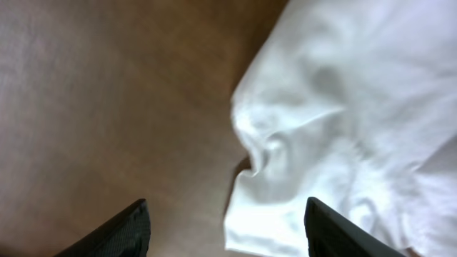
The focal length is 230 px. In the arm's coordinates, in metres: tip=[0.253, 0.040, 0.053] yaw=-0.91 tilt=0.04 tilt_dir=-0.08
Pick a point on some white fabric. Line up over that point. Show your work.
White fabric: pixel (345, 97)
Spot straight below the gripper: (225, 138)
Offset right in the image: about 0.075 m
Offset up in the image: about 0.028 m
Image right, in the arm's axes = (cos(yaw), sin(yaw)) = (cos(-0.91), sin(-0.91)) = (0.614, -0.790)
Image up, in the arm's axes = (-sin(yaw), cos(yaw)) = (0.790, 0.614)
Move = offset right * image right + offset up * image up = 0.075 * (0.614, -0.790) + 0.028 * (0.790, 0.614) = (0.068, -0.042) m
New position = tip + move = (0.253, 0.040) + (0.068, -0.042) = (0.321, -0.002) m
Length of the move = sqrt(0.068^2 + (-0.042)^2) = 0.080 m
Lined up before the move (within 0.02 m)? 0.080 >= 0.02, so no
